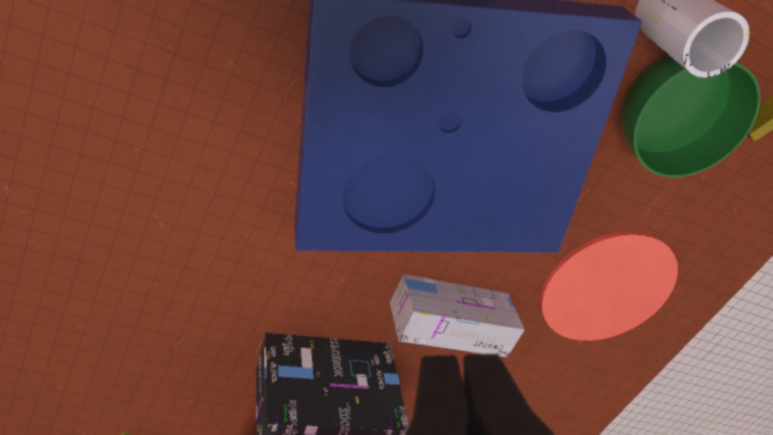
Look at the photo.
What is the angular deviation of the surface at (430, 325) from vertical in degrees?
90°.
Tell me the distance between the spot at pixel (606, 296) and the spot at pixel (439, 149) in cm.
19.9 centimetres.
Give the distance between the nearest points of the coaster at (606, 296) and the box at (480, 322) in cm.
2.5 centimetres.
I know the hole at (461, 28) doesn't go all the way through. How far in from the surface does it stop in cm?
0.3 centimetres.
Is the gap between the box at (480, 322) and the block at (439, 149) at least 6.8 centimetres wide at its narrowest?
Nope.
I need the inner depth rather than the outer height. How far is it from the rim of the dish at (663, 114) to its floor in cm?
2.1 centimetres.
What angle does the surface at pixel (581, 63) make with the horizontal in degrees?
0°.
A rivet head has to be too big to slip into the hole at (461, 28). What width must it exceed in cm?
1.0 centimetres.
